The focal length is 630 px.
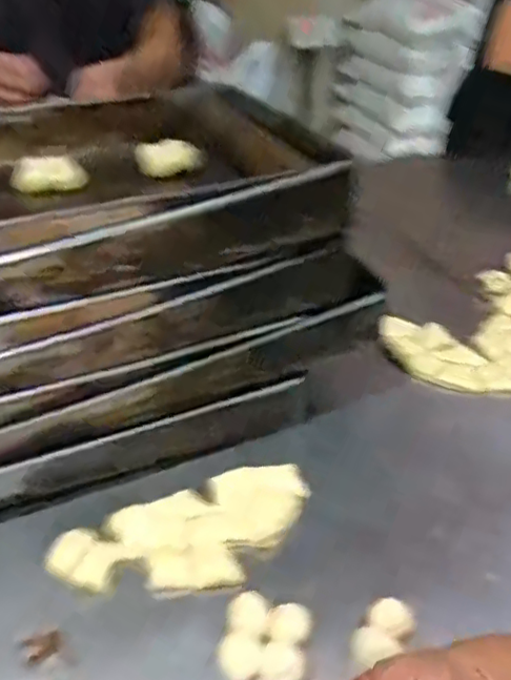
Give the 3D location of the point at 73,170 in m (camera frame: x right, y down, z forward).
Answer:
(-0.193, -0.179, 0.689)

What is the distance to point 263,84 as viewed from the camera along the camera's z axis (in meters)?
2.32

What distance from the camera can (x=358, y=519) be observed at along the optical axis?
0.60 m

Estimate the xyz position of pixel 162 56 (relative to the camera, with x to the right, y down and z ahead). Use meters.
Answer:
(-0.159, -0.487, 1.114)

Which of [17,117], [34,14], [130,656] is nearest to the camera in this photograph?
[130,656]

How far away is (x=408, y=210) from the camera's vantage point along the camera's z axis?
1.19m

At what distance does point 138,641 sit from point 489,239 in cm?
96.1

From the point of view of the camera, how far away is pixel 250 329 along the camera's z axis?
0.61 m

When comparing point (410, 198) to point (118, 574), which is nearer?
point (118, 574)

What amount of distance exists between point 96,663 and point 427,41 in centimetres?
256.7

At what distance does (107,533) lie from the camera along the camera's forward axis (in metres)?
0.59

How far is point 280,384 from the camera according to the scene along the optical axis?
2.123 ft

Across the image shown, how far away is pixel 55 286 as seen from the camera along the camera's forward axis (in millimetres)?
507

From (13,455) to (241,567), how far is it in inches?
9.00

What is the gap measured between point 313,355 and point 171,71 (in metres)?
0.71

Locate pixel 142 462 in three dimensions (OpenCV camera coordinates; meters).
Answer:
(-0.116, 0.127, 0.654)

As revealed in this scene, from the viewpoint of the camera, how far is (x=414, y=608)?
50.7 centimetres

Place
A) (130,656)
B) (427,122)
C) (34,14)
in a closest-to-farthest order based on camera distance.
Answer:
1. (130,656)
2. (34,14)
3. (427,122)

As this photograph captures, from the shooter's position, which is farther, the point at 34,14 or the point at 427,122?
the point at 427,122

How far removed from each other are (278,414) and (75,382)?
216 mm

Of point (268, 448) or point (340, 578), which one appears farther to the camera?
point (268, 448)

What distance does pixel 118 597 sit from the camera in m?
0.53

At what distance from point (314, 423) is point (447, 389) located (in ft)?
0.58
